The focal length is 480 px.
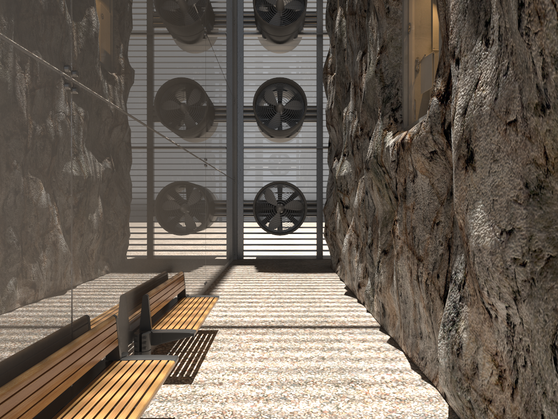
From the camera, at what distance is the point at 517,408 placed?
304 centimetres

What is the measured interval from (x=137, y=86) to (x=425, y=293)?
3.50 metres

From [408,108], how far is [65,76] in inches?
159

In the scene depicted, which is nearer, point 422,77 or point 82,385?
point 82,385

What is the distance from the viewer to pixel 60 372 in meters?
2.86

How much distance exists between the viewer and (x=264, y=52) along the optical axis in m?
15.7

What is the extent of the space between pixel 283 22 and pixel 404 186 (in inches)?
466

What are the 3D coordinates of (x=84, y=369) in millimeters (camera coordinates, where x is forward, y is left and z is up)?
(3156, 1272, -1044)

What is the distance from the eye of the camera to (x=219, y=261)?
11528 mm

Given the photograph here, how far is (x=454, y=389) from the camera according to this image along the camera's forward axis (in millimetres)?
3579

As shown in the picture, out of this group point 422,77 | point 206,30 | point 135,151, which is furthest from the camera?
point 206,30

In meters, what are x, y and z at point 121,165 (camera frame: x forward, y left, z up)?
(4.39, 1.43, 0.40)

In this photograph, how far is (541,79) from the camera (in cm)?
251

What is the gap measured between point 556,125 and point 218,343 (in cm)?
451

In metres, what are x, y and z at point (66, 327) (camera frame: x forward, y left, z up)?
(3.24, 1.43, -0.79)

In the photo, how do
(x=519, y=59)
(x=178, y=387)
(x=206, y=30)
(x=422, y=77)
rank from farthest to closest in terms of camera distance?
(x=206, y=30) → (x=422, y=77) → (x=178, y=387) → (x=519, y=59)

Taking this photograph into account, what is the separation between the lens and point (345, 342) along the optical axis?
233 inches

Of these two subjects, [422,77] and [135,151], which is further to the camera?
[422,77]

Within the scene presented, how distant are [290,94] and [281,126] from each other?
1170 millimetres

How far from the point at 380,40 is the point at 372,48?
3.24ft

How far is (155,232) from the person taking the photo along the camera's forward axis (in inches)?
220

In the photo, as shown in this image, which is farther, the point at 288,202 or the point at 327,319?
the point at 288,202

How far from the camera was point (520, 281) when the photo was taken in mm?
2845
